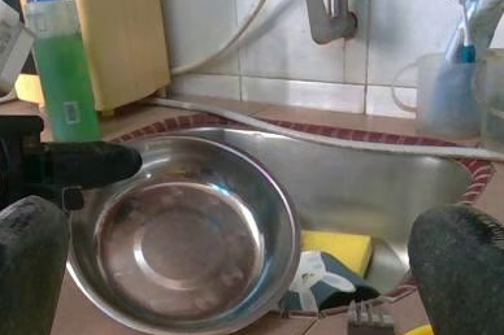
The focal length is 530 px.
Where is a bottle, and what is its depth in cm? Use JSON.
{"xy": [53, 21], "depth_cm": 58.3}
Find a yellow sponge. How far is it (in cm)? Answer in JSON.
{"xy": [350, 248], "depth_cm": 58.7}
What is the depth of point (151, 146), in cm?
35.8
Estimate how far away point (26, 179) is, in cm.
27.5
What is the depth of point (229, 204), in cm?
35.4
